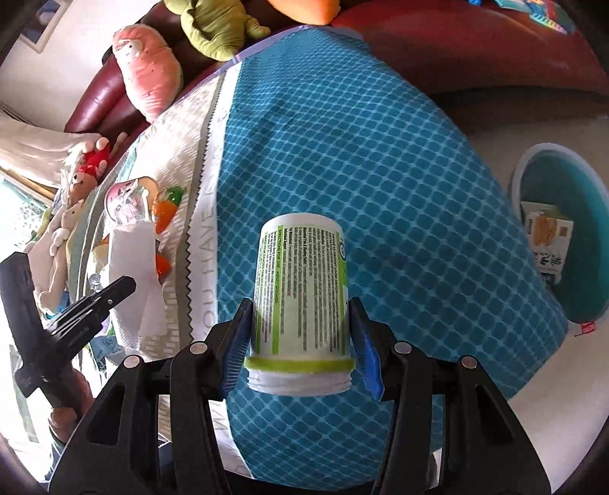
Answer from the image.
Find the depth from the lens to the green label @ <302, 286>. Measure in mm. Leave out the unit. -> 97
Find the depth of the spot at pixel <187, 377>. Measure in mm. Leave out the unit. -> 56
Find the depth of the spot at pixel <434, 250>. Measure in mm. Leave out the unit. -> 138
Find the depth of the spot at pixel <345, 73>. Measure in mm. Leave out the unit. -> 224
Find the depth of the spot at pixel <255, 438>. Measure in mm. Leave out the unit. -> 141
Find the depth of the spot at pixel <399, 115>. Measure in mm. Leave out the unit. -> 179
